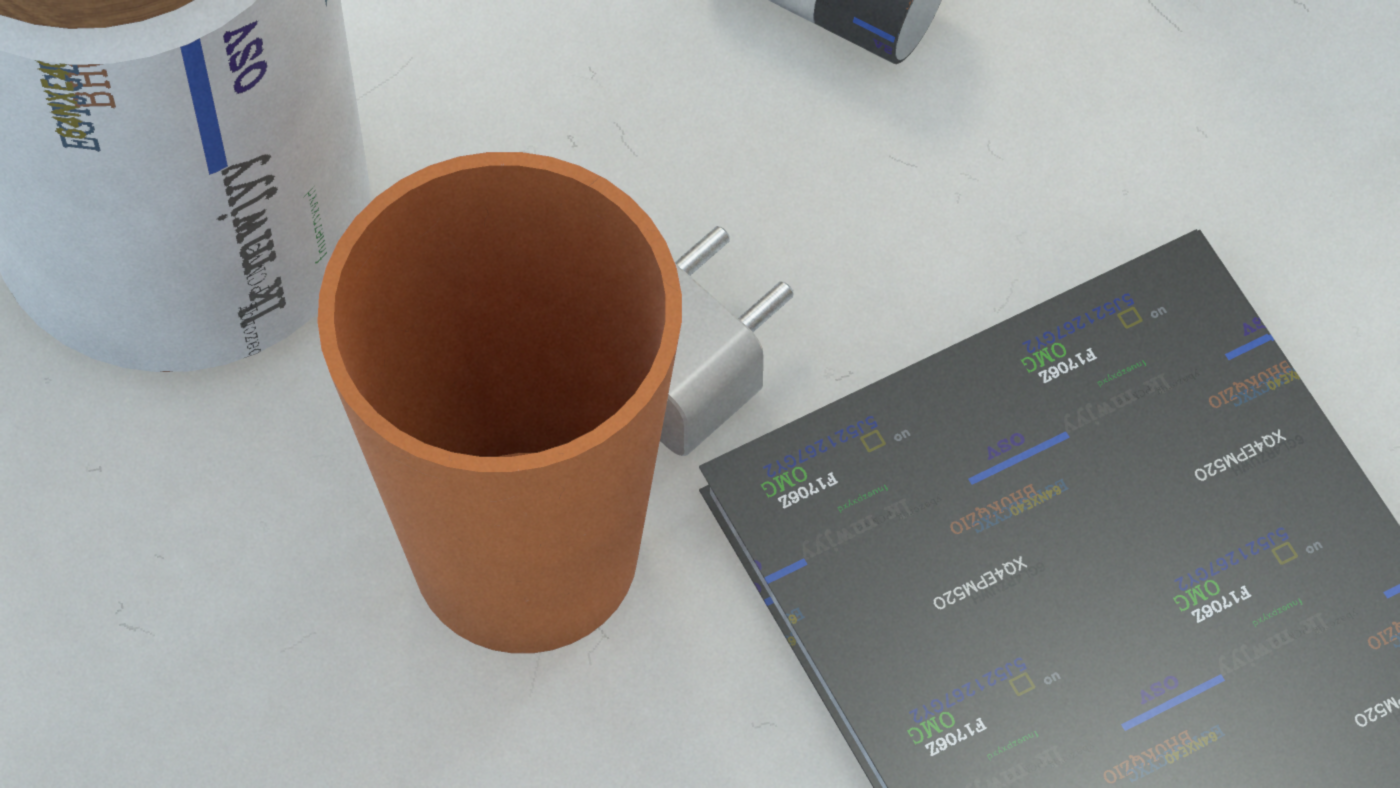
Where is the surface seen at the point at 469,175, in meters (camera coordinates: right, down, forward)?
(-0.043, -0.041, 0.743)

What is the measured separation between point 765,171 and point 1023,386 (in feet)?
0.264

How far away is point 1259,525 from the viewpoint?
0.810 metres

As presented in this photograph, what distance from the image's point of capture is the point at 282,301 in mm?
824

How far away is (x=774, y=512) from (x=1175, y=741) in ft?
0.310

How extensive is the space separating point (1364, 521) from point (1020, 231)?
101 mm

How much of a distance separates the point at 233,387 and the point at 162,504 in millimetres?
31

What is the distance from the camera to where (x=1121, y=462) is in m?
0.816

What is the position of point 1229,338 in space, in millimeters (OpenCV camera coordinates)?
(111, -12, 830)

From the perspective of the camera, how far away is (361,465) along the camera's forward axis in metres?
0.830

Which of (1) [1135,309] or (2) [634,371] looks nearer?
(2) [634,371]

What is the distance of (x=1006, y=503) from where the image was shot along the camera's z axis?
2.665 feet

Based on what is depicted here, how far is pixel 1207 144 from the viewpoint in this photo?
86.5cm

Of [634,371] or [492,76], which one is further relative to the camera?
[492,76]

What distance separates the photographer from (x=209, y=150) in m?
0.761

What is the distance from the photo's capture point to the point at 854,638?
2.620 feet

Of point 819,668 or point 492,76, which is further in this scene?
point 492,76
